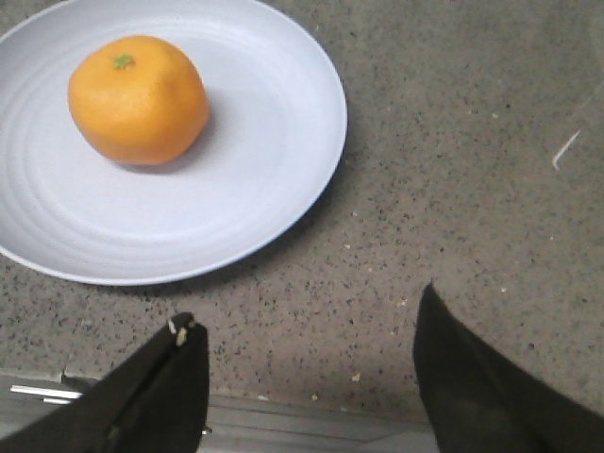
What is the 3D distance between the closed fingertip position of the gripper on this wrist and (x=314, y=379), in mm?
124

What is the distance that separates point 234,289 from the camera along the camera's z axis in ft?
0.827

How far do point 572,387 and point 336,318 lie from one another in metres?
0.122

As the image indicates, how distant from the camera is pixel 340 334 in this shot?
0.793 ft

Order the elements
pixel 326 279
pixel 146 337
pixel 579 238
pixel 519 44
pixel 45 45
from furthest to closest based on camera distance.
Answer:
pixel 519 44 > pixel 45 45 > pixel 579 238 > pixel 326 279 > pixel 146 337

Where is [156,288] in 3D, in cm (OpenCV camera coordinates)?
(-7.7, 3.9, 25.0)

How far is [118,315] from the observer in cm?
24.2

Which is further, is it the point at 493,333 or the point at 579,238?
the point at 579,238

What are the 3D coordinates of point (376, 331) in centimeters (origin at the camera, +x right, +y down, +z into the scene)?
(4.0, 6.1, 24.3)

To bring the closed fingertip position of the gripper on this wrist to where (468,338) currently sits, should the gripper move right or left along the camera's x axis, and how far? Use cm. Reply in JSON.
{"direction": "right", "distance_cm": 3.1}

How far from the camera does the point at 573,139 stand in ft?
1.039

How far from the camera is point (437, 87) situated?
334mm

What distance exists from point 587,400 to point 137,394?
0.239 m

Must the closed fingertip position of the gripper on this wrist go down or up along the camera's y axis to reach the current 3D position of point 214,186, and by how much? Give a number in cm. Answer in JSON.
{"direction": "up", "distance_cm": 5.0}

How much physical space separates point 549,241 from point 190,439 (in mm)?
248

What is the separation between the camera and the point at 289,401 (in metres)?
0.225

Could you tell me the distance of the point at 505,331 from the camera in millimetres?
248

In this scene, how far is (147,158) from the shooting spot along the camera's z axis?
25.9cm

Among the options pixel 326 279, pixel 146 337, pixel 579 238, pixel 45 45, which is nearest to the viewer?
pixel 146 337

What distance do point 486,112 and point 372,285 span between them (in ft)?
0.514

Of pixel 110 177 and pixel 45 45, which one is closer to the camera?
pixel 110 177

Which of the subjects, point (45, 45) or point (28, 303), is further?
point (45, 45)

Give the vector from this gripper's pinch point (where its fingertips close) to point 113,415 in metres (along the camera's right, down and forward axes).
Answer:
(-0.031, -0.002, -0.045)

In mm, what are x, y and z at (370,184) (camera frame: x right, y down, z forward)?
(45, -19, 290)

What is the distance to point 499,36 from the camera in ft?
1.196

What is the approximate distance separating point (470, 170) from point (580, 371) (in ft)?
0.421

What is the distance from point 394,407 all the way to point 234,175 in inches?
6.19
